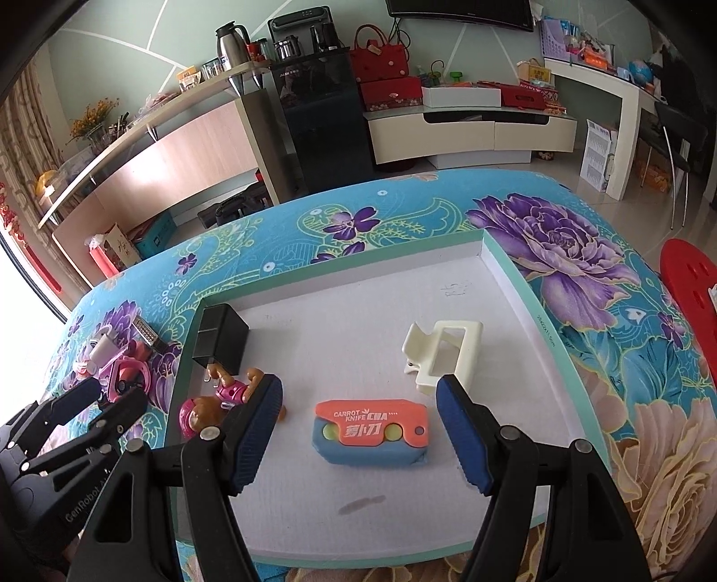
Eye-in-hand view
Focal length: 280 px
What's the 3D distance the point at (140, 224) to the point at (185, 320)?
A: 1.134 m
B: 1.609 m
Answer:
B
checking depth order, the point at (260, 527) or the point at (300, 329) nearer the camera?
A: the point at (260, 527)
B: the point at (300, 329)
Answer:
A
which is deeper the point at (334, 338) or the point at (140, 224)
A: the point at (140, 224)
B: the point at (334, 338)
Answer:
A
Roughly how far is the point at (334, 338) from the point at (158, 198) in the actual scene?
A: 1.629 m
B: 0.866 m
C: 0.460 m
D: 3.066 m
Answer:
A
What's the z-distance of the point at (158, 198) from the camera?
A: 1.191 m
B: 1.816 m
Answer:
A
